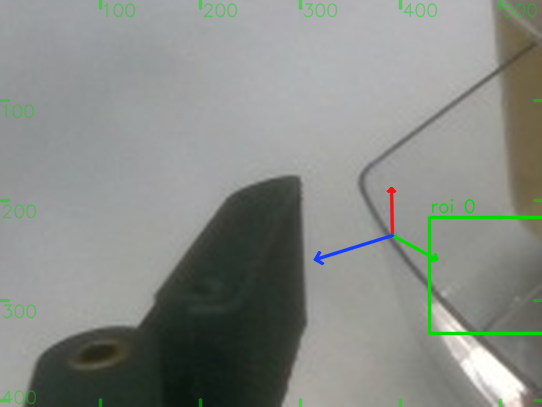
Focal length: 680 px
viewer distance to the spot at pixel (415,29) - 31.3 cm
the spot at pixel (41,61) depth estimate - 38.7 cm
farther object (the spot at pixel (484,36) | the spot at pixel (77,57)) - The spot at pixel (77,57)
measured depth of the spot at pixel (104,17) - 39.9 cm
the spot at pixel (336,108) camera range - 29.5 cm
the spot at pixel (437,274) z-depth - 22.8 cm
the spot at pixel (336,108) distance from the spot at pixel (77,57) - 15.8 cm
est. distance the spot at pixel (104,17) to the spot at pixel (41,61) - 4.2 cm
